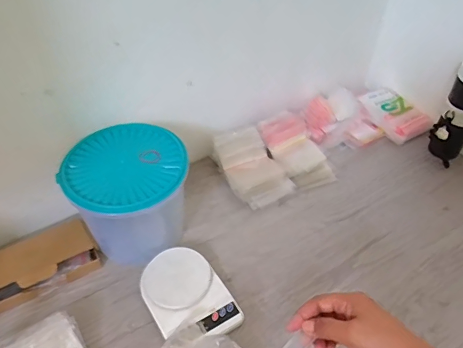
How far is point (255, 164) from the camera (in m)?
0.856
